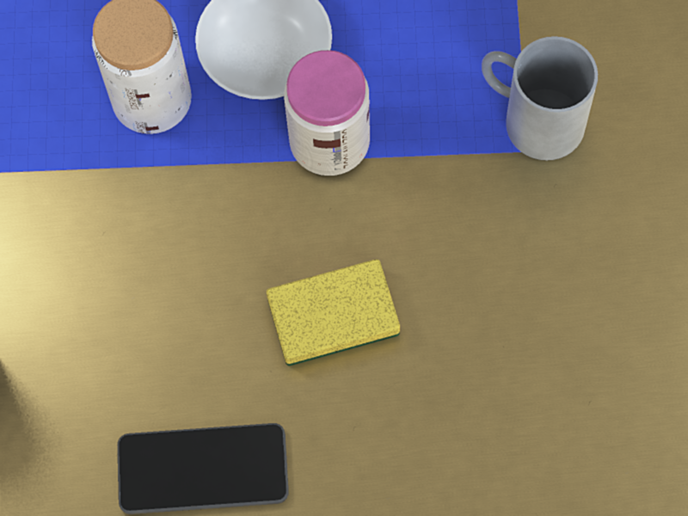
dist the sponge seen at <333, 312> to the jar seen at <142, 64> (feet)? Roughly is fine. I'd say 1 foot.
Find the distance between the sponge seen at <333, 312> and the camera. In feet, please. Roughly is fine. About 6 feet from the camera.
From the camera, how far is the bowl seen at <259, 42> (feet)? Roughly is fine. The camera is 6 feet from the bowl seen at <259, 42>.
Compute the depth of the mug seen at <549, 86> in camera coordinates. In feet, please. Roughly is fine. I'd estimate 6 feet.
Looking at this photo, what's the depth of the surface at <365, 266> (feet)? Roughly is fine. Maybe 6 feet.
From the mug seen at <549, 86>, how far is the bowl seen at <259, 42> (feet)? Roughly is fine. I get 1 foot.
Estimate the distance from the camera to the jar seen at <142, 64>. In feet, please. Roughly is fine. The depth is 5 feet.
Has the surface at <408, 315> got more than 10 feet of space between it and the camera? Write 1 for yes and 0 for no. 0
